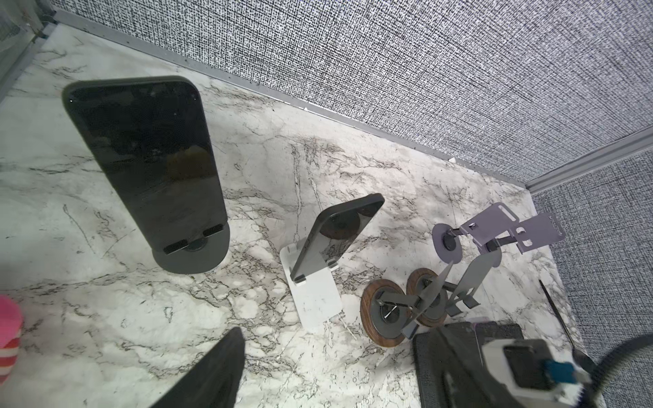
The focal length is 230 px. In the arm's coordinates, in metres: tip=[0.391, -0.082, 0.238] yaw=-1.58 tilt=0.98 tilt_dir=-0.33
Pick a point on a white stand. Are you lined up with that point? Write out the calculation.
White stand: at (316, 300)
Spot straight below the gripper: (254, 330)
Error right in the picture ≈ 0.078 m
Error up in the picture ≈ 0.035 m
Picture right, in the arm's axes = (cos(yaw), sin(yaw)) = (cos(-1.58), sin(-1.58)) = (-0.009, -1.000)
Picture up, in the arm's axes = (-sin(yaw), cos(yaw)) = (1.000, -0.009)
Move = error right · picture right + error up · picture up = 0.078 · (-0.009, -1.000) + 0.035 · (1.000, -0.009) = (0.034, -0.078) m
Goal = tip + move = (0.391, -0.082) + (0.034, -0.078) = (0.425, -0.160) m
Distance to move = √(0.034² + (-0.078)²) = 0.085 m
Lined up (within 0.02 m)? 0.085 ≥ 0.02, so no
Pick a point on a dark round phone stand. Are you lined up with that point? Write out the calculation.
Dark round phone stand: at (190, 254)
Spot straight below the gripper: (254, 330)
Error right in the picture ≈ -0.087 m
Error up in the picture ≈ 0.080 m
Picture right, in the arm's axes = (cos(yaw), sin(yaw)) = (cos(-1.58), sin(-1.58)) = (-0.009, -1.000)
Picture up, in the arm's axes = (-sin(yaw), cos(yaw)) = (1.000, -0.009)
Move = error right · picture right + error up · picture up = -0.087 · (-0.009, -1.000) + 0.080 · (1.000, -0.009) = (0.081, 0.086) m
Goal = tip + move = (0.391, -0.082) + (0.081, 0.086) = (0.472, 0.004) m
Distance to move = √(0.081² + 0.086²) = 0.118 m
Lined up (within 0.02 m)? 0.118 ≥ 0.02, so no
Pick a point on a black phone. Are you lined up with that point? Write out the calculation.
Black phone: at (141, 159)
Spot straight below the gripper: (254, 330)
Error right in the picture ≈ -0.114 m
Error up in the picture ≈ 0.109 m
Picture right, in the arm's axes = (cos(yaw), sin(yaw)) = (cos(-1.58), sin(-1.58)) = (-0.009, -1.000)
Picture up, in the arm's axes = (-sin(yaw), cos(yaw)) = (1.000, -0.009)
Move = error right · picture right + error up · picture up = -0.114 · (-0.009, -1.000) + 0.109 · (1.000, -0.009) = (0.110, 0.113) m
Goal = tip + move = (0.391, -0.082) + (0.110, 0.113) = (0.501, 0.031) m
Distance to move = √(0.110² + 0.113²) = 0.158 m
Lined up (within 0.02 m)? 0.158 ≥ 0.02, so no
